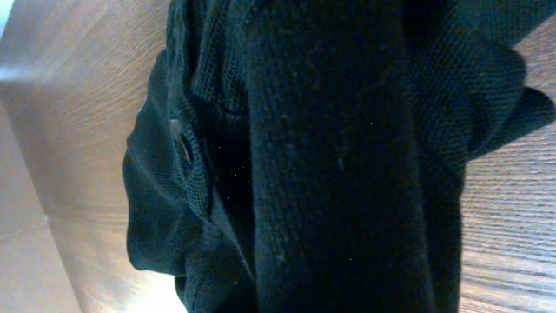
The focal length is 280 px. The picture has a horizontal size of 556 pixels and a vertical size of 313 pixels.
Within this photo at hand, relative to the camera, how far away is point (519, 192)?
0.408 ft

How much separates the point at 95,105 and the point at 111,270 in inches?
13.25

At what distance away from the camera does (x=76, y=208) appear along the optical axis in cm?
58.0

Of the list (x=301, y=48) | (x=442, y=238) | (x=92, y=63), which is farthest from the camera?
(x=92, y=63)

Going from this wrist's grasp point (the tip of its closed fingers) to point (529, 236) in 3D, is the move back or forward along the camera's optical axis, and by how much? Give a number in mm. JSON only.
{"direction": "forward", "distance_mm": 31}

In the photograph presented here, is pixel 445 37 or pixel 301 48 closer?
pixel 301 48

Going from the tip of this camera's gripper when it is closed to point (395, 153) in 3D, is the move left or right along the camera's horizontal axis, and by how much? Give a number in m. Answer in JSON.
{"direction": "right", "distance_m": 0.026}

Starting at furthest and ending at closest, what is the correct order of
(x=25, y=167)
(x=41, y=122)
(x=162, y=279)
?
(x=25, y=167)
(x=41, y=122)
(x=162, y=279)

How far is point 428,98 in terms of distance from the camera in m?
0.084

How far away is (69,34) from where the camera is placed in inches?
15.02

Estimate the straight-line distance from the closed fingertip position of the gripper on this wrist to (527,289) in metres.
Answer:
0.128

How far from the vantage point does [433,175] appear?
82 mm

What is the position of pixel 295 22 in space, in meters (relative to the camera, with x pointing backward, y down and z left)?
(-0.060, -0.029, -0.004)

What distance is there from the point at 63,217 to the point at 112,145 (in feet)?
1.448

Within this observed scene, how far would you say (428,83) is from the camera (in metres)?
0.084

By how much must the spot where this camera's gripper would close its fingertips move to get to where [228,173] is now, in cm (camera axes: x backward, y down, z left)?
(0.0, -2.9, 1.5)

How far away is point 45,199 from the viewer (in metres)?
0.762

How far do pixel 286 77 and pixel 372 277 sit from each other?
0.147 ft

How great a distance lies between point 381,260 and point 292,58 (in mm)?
46

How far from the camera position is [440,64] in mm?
83

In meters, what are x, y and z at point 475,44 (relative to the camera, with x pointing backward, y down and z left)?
(-0.081, -0.032, -0.058)

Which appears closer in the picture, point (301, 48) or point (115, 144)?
point (301, 48)

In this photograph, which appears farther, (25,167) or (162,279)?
(25,167)

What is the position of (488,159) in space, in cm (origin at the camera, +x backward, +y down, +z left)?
(-12.8, 0.2, -9.8)

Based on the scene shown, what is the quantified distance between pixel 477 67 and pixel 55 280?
43.76 inches

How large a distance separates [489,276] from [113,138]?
412 mm

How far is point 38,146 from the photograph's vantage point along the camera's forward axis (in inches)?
25.80
